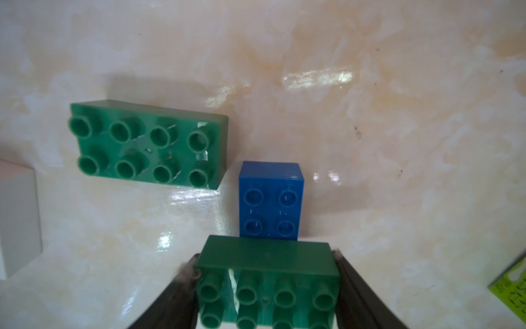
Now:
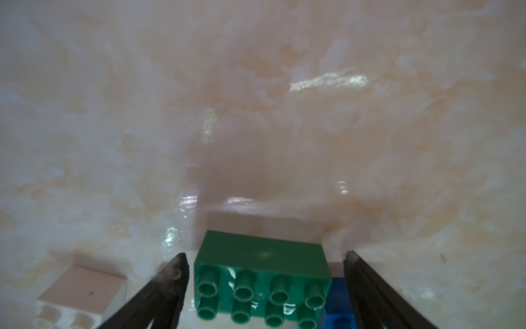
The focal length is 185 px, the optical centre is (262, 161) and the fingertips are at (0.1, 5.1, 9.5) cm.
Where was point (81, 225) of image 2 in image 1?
out of view
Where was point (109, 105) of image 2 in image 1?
out of view
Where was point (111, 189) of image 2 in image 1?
out of view
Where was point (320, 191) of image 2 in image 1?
[213, 43]
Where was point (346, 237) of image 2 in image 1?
[252, 105]
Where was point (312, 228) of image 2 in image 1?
[214, 94]
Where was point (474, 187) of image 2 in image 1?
[370, 34]
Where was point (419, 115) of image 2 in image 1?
out of view
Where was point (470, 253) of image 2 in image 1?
[384, 124]
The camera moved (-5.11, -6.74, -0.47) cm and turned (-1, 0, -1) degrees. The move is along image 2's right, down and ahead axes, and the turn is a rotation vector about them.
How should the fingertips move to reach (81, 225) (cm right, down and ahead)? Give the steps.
In image 1: out of view, so can't triangulate
Estimated depth ≈ 10.0 cm
Right of the camera ≈ -9.8 cm
Down from the camera ≈ 3.2 cm
From the fingertips = (right, down, depth) - fingertips = (-9.8, 3.2, 10.0) - (0.1, 5.1, 9.5) = (-9.9, -1.9, 0.5) cm
Would closing now pinch that exact spot? no
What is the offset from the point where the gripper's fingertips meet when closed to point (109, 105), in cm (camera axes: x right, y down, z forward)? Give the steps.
In image 1: out of view, so can't triangulate
Estimated depth ≈ 7.8 cm
Right of the camera ≈ -6.5 cm
Down from the camera ≈ -2.2 cm
From the fingertips = (right, down, depth) - fingertips = (-6.5, -2.2, 7.8) - (0.1, 5.1, 9.5) = (-6.6, -7.3, -1.7) cm
Would closing now pinch that exact spot? no
